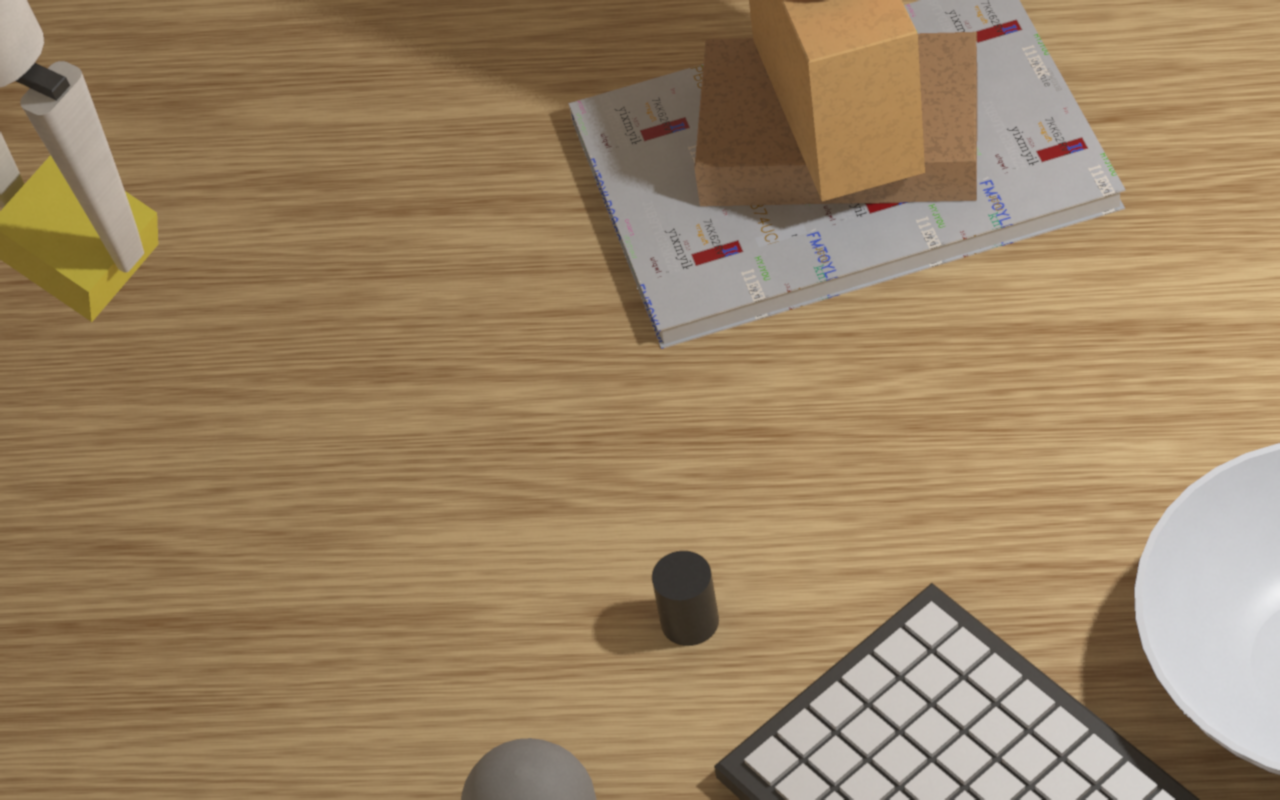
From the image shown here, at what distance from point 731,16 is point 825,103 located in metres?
0.212

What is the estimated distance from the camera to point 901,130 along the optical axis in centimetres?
131.5

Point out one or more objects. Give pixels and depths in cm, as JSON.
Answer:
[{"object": "block", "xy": [66, 242], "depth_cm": 116.0}]

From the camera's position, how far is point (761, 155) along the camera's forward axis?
1362 millimetres

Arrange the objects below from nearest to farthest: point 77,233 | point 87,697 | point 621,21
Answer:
point 77,233
point 87,697
point 621,21

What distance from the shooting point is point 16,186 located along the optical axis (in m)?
1.180

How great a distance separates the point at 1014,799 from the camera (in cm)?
116.4

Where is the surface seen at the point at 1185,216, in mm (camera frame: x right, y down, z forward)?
(264, -89, 1365)

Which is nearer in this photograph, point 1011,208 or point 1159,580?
point 1159,580

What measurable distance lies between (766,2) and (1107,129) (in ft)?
0.637

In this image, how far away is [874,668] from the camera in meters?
1.207

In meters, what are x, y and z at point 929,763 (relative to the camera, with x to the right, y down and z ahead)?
(0.121, 0.152, 1.179)

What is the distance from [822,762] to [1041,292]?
286 mm

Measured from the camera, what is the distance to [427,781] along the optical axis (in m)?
1.218

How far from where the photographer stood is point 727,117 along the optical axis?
1380mm

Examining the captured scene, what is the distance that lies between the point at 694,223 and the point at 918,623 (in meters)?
0.261

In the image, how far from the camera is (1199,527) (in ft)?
3.974

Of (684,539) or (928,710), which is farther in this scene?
(684,539)
